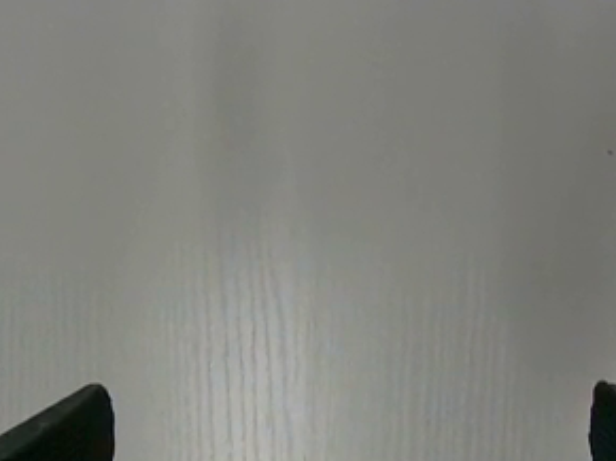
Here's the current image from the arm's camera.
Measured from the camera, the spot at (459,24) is 286 millimeters away.
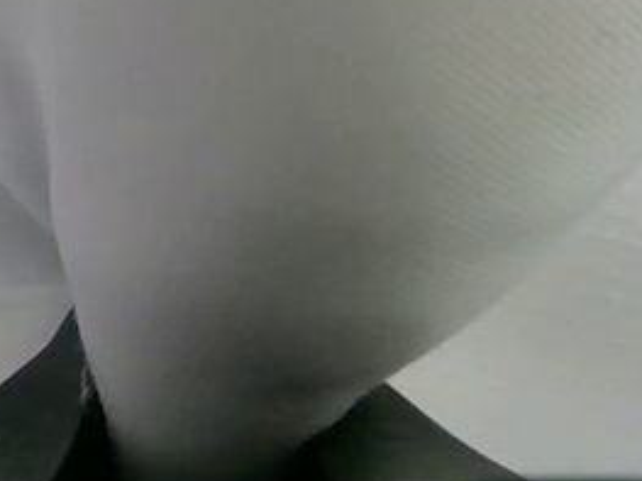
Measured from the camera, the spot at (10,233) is 187 millimeters away.
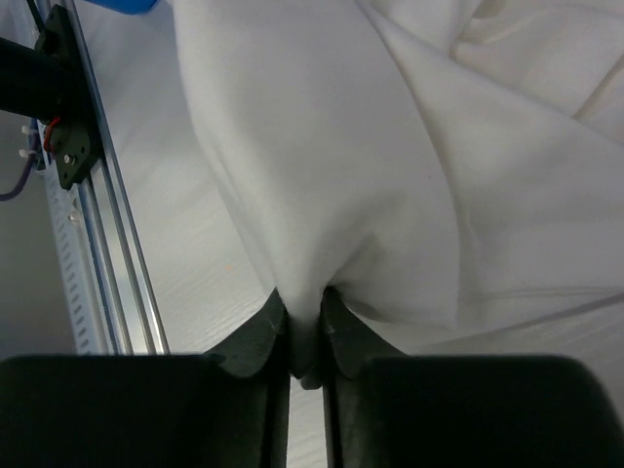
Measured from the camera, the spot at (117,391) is 33 millimeters away.
